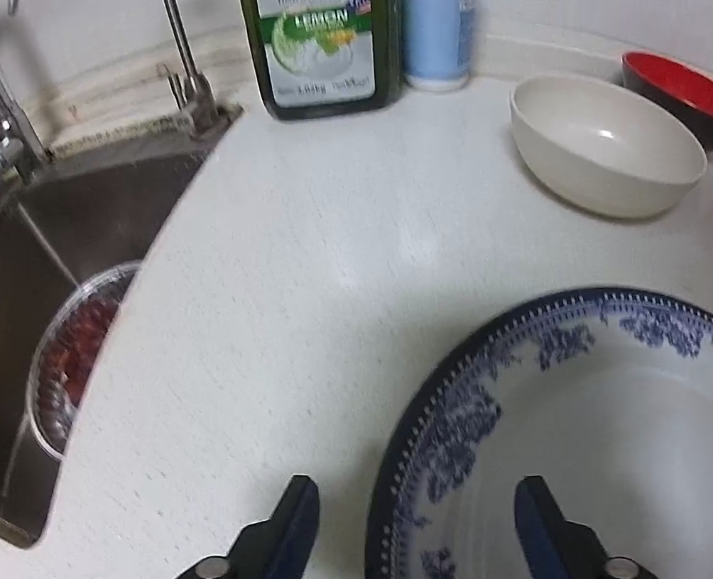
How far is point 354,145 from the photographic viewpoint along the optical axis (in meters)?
0.302

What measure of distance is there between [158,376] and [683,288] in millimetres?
286

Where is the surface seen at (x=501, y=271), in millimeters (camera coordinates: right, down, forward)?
(73, -11, 214)

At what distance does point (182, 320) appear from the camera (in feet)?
0.715

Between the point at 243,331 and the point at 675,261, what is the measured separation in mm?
246

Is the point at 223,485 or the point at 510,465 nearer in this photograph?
the point at 510,465

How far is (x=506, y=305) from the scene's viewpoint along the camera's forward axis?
0.200 metres

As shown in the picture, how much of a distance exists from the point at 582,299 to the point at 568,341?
2.2cm

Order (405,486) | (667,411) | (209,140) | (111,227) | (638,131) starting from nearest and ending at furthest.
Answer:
(405,486)
(667,411)
(638,131)
(209,140)
(111,227)

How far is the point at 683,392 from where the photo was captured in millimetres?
146

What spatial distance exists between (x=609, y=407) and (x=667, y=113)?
22.3cm

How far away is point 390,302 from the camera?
20.8 cm

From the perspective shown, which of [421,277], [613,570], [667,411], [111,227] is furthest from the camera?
[111,227]

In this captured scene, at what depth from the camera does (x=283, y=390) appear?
18.4 cm

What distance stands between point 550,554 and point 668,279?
0.659 ft

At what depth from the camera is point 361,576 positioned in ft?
0.432

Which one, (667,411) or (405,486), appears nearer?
(405,486)

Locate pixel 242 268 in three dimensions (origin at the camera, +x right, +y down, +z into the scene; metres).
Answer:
(-0.063, -0.013, 0.235)

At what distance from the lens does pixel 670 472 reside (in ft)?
0.447

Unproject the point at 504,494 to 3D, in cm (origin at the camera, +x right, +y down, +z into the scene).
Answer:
(5.0, 6.9, 13.0)

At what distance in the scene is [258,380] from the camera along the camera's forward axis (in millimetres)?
189

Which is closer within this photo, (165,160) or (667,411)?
(667,411)

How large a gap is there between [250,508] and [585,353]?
0.148 m
